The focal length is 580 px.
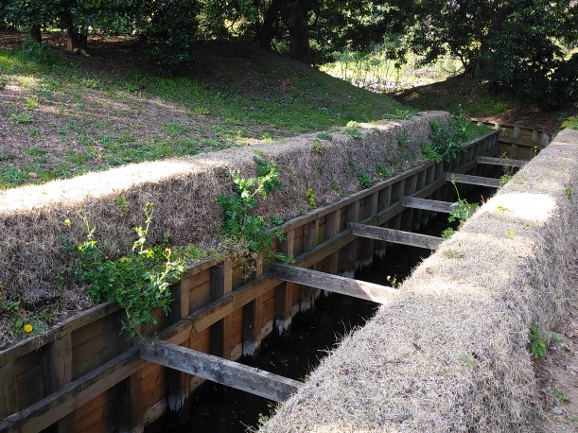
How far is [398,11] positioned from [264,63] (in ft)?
26.7

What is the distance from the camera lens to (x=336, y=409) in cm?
334

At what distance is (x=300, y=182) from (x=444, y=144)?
7031 millimetres

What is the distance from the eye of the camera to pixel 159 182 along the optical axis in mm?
6869

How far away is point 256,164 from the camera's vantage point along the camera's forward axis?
8401 millimetres

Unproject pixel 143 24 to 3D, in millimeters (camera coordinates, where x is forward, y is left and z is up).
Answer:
(14659, 3643, 4814)

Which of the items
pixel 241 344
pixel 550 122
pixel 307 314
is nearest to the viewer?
pixel 241 344

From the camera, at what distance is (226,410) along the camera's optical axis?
23.5 feet

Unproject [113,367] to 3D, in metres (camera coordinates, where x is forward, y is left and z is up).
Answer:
(5.84, 1.76, -1.51)

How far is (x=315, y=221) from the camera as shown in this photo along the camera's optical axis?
31.0 ft

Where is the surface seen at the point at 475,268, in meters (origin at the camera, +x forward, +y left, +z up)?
(5.42, -1.74, -0.48)

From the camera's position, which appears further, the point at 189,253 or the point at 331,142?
the point at 331,142

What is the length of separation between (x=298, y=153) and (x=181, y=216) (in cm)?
301

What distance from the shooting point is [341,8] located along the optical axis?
22383mm

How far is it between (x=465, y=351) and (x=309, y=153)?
20.5ft

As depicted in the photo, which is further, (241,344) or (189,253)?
(241,344)

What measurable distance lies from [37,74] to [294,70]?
10011mm

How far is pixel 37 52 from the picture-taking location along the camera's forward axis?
14153mm

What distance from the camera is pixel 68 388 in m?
5.41

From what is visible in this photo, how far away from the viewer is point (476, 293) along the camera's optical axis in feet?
15.9

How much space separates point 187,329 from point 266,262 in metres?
1.85

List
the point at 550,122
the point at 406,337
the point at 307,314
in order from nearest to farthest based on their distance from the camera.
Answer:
the point at 406,337 < the point at 307,314 < the point at 550,122

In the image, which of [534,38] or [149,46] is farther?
[534,38]
